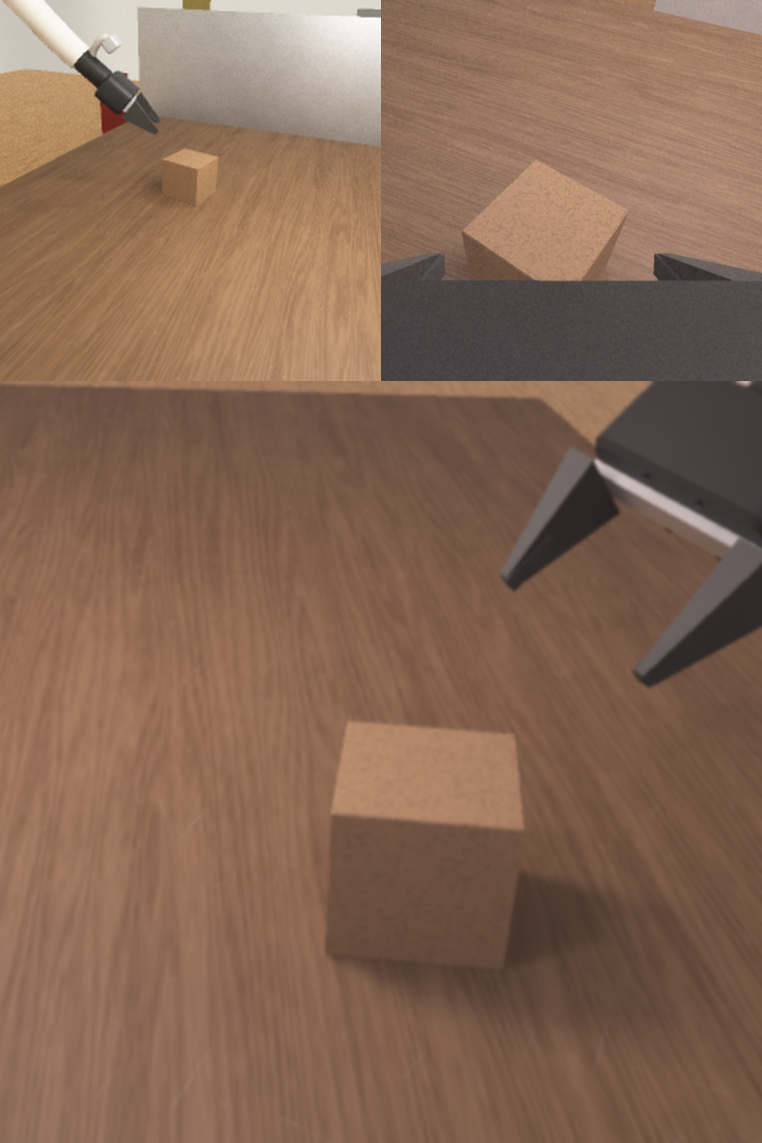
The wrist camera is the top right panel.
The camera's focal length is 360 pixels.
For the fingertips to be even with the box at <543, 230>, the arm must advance 3.4 in.
